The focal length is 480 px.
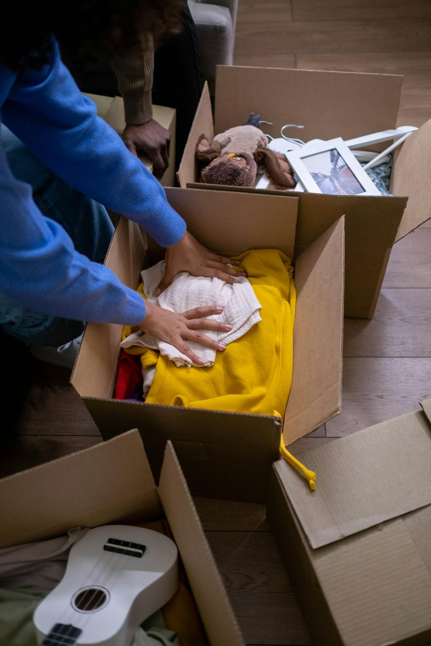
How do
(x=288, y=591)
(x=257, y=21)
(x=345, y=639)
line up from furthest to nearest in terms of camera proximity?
1. (x=257, y=21)
2. (x=288, y=591)
3. (x=345, y=639)

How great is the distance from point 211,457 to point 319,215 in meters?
0.50

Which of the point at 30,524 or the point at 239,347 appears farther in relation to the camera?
the point at 239,347

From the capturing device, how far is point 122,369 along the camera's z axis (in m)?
0.86

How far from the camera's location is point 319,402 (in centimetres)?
72

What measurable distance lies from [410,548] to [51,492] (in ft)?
1.63

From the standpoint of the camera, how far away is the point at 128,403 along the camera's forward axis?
667 millimetres

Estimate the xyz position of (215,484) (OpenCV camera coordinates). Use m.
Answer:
(0.00, 0.30, 0.87)

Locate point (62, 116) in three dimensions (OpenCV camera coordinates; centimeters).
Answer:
(-21, -29, 67)

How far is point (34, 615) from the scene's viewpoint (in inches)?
25.1

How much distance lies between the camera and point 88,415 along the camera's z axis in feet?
3.43

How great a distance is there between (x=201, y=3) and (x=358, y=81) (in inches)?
21.6

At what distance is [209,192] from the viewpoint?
0.90m

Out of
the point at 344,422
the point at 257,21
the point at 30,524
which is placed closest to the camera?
the point at 30,524

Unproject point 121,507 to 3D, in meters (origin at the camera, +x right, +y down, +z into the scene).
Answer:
(-0.15, 0.29, 0.74)

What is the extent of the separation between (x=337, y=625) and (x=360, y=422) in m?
0.47

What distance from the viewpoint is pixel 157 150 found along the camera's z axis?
0.99 metres

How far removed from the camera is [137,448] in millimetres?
649

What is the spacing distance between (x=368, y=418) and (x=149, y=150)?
730 millimetres

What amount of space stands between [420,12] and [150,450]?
197cm

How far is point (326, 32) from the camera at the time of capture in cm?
181

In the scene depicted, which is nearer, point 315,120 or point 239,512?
point 239,512
